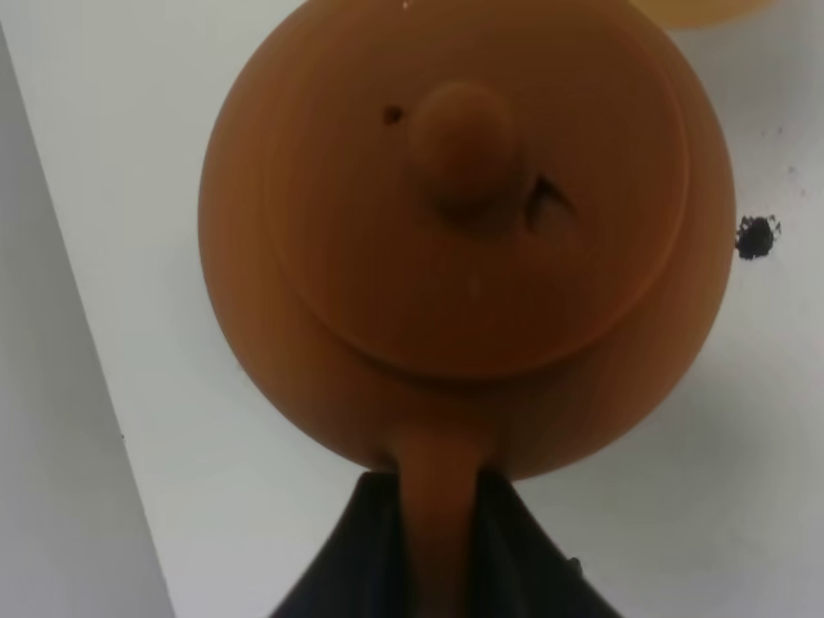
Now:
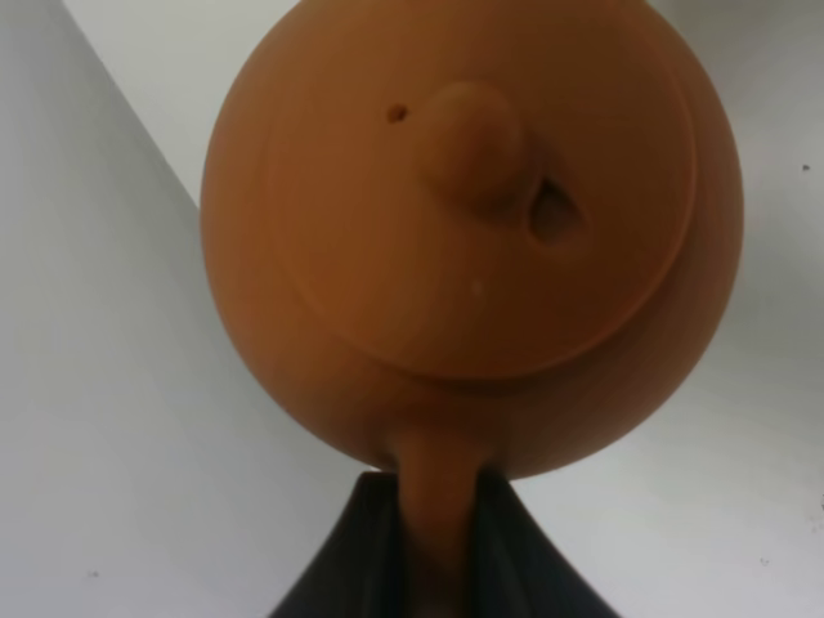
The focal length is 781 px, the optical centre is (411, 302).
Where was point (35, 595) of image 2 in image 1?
out of view
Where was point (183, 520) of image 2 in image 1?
out of view
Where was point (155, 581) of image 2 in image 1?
out of view
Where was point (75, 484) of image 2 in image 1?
out of view
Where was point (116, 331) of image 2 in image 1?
out of view
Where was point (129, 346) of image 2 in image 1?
out of view
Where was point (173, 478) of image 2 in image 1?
out of view
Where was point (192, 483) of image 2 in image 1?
out of view
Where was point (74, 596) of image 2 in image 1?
out of view
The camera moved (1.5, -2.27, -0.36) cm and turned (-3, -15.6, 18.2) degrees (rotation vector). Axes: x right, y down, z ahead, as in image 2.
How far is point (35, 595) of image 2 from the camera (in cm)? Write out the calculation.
In image 1: out of view, so can't triangulate
Depth by eye: about 38.8 cm
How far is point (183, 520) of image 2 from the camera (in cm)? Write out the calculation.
In image 1: out of view, so can't triangulate
Depth by eye: about 43.4 cm
